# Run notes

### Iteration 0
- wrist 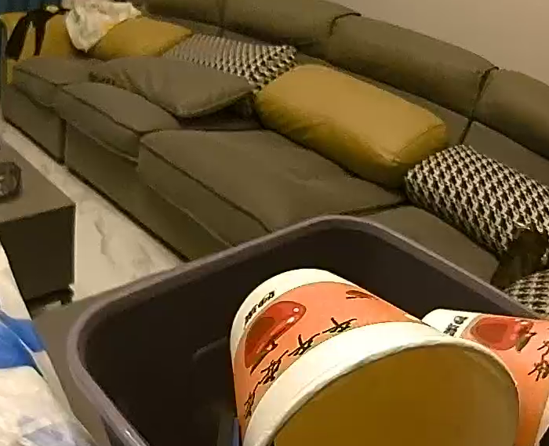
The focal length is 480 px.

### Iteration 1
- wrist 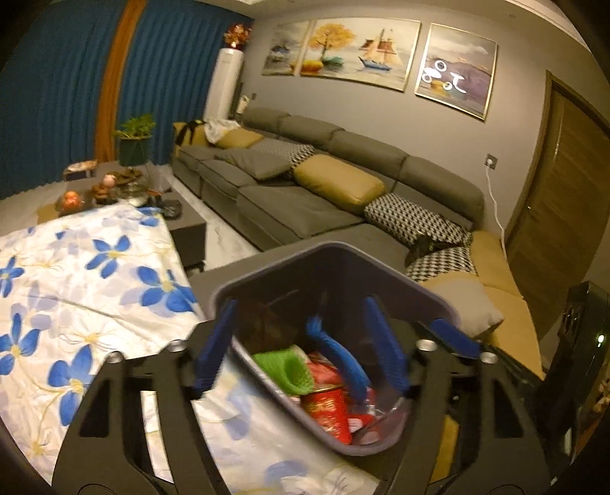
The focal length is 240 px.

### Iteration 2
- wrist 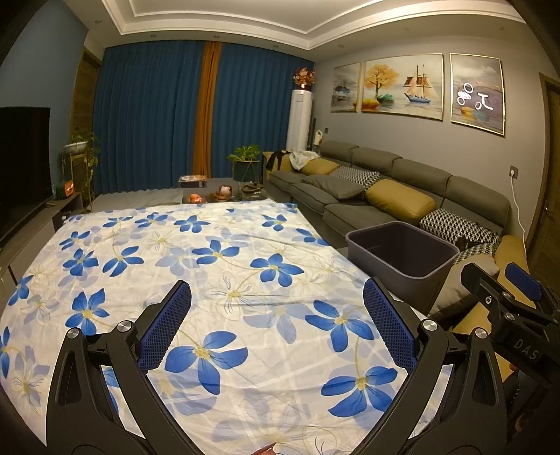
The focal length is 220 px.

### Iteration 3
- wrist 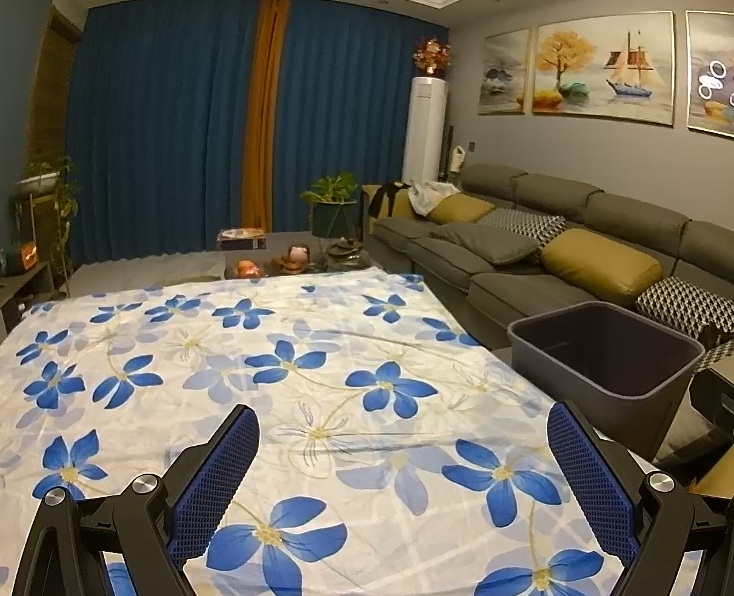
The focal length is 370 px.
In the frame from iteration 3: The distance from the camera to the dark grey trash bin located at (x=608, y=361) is 52.4 cm.
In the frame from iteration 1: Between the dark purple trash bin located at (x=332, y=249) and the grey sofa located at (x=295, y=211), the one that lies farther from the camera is the grey sofa.
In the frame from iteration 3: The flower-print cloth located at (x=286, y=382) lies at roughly 41.2 cm from the camera.
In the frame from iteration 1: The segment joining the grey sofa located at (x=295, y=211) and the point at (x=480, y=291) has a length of 101.2 cm.
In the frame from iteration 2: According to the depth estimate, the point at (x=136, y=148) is 258.5 cm from the camera.
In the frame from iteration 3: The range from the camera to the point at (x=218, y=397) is 37.1 cm.
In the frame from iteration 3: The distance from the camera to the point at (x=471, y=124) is 311.3 cm.
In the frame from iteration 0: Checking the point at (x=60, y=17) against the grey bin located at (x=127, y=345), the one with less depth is the grey bin located at (x=127, y=345).
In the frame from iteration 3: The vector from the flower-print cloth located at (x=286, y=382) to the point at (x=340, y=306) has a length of 23.1 cm.
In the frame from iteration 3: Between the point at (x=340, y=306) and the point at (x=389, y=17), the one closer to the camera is the point at (x=340, y=306).
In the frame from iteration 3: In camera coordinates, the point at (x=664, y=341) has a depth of 41.7 cm.
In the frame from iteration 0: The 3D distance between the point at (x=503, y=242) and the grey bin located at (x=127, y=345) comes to 115.8 cm.
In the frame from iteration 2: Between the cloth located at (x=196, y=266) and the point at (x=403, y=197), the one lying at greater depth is the point at (x=403, y=197).
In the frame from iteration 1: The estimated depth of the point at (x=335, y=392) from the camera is 22.8 cm.
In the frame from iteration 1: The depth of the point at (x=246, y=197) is 139.6 cm.
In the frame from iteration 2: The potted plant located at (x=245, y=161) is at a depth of 143.5 cm.
